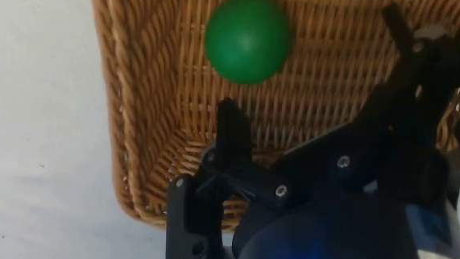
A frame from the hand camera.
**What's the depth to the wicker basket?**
About 270 millimetres

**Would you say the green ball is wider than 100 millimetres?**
No

